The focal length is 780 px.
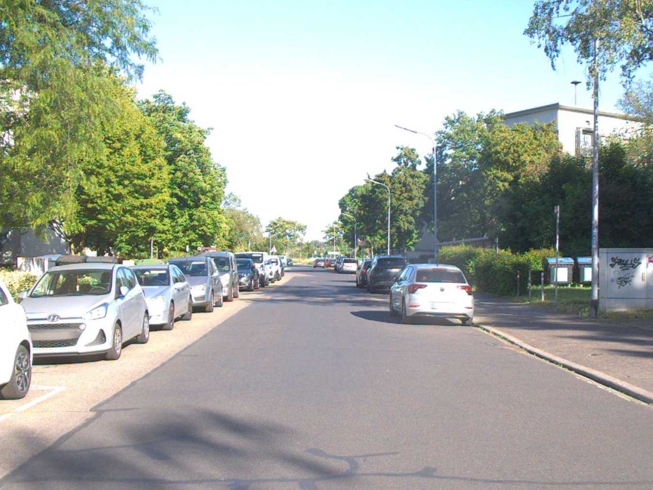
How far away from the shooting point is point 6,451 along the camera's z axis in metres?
6.43

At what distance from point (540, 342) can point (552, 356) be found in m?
1.92

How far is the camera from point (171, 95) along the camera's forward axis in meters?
49.6

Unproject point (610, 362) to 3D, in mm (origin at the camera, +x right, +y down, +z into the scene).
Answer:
(4403, 1736, 12075)

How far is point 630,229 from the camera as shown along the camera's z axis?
126 ft

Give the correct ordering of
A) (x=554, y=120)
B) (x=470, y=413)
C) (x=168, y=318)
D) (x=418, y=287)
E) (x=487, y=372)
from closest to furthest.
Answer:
1. (x=470, y=413)
2. (x=487, y=372)
3. (x=168, y=318)
4. (x=418, y=287)
5. (x=554, y=120)

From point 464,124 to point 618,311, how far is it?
60477 millimetres

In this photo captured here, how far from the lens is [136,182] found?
39.6 m

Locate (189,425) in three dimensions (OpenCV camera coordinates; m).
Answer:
(-1.28, 1.60, 7.29)

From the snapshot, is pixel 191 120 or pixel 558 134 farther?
pixel 558 134

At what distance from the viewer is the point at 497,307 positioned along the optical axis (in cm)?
2341

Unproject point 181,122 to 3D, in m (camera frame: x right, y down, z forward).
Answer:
(-9.54, -7.63, 51.46)

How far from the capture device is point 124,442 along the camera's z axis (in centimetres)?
667

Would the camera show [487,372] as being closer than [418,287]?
Yes

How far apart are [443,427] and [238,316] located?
557 inches

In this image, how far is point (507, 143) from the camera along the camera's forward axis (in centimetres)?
7150

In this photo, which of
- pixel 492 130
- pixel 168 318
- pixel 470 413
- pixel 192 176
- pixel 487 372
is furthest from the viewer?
pixel 492 130

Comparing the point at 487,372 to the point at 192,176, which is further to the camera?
the point at 192,176

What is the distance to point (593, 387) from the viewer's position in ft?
32.1

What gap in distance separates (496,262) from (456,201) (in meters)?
46.7

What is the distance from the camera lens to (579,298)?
23693mm

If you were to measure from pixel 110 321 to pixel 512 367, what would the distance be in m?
6.15

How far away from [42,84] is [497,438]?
15.6m
